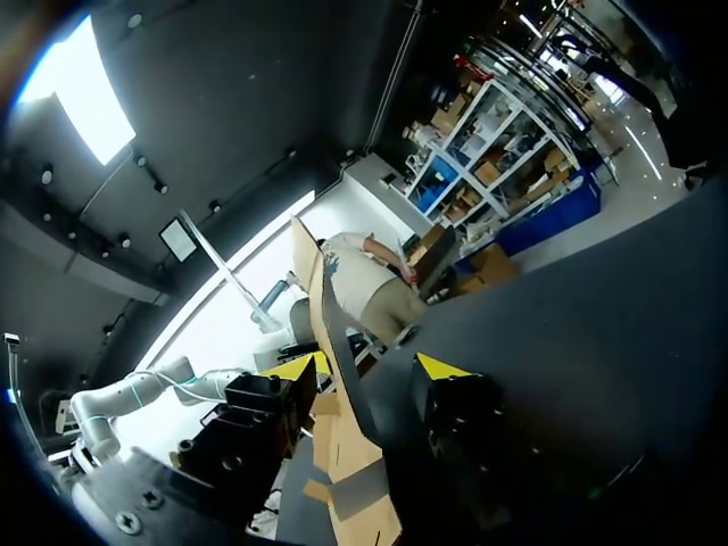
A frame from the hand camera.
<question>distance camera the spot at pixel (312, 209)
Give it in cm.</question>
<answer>374.0 cm</answer>
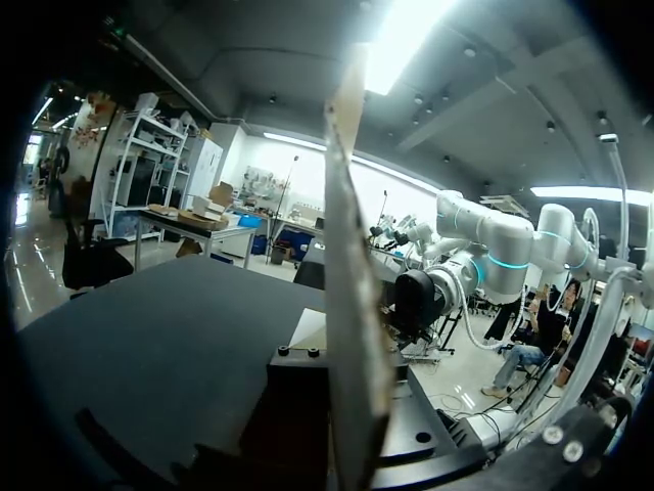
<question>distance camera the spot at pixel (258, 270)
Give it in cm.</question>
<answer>315.4 cm</answer>
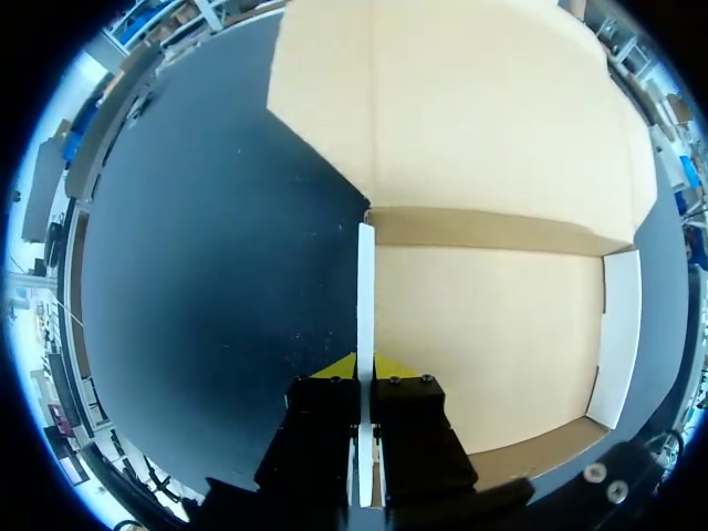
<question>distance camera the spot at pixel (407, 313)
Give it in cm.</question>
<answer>12.1 cm</answer>
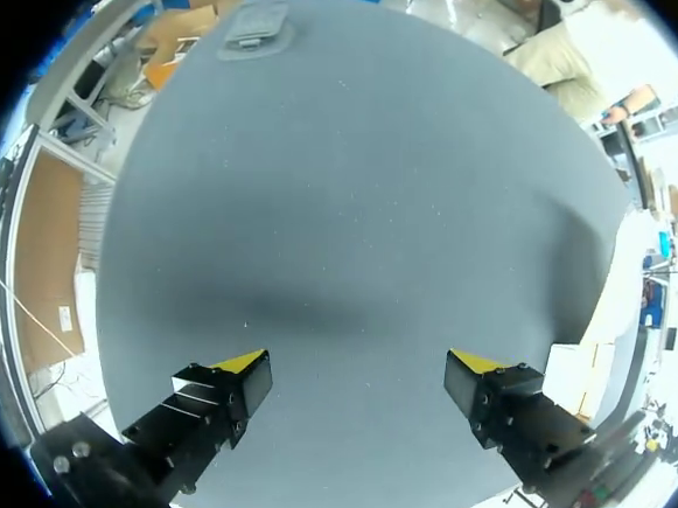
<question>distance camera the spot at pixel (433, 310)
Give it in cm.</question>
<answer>18.0 cm</answer>
